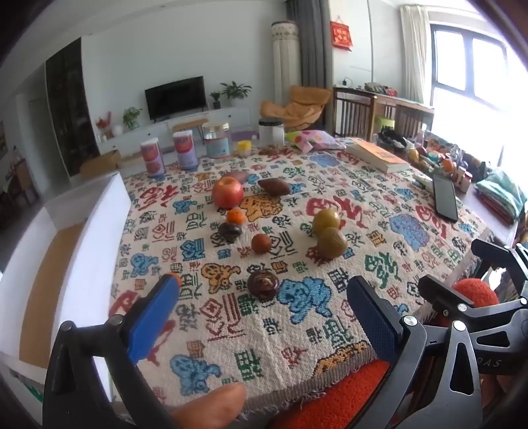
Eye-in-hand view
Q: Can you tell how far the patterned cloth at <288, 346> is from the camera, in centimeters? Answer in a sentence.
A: The patterned cloth at <288, 346> lies at roughly 20.1cm from the camera.
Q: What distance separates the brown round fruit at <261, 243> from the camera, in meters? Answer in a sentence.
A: From the viewpoint of this photo, the brown round fruit at <261, 243> is 0.306m away.
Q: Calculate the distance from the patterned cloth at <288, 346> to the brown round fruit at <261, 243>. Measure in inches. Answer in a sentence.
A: The 3D distance between the patterned cloth at <288, 346> and the brown round fruit at <261, 243> comes to 6.1in.
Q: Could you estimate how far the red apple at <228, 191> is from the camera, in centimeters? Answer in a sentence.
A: Relative to the camera, the red apple at <228, 191> sits at a depth of 39.4cm.
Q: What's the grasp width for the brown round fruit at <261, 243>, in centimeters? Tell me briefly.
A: The brown round fruit at <261, 243> measures 3.1cm across.
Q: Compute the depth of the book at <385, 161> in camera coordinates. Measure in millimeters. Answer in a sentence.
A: Seen from the camera, the book at <385, 161> lies at a depth of 520mm.
